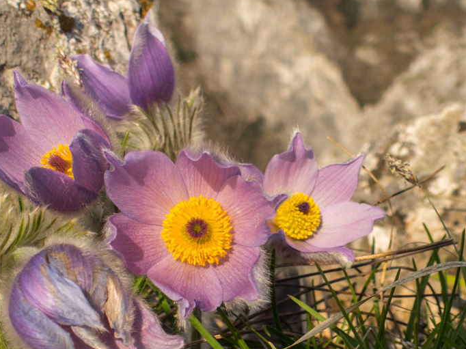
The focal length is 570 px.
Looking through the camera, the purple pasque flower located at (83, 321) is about 183 mm away.
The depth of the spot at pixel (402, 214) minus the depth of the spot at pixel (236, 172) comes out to 185 mm.
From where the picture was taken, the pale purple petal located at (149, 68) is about 242 mm away.
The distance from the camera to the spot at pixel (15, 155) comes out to 229 mm.
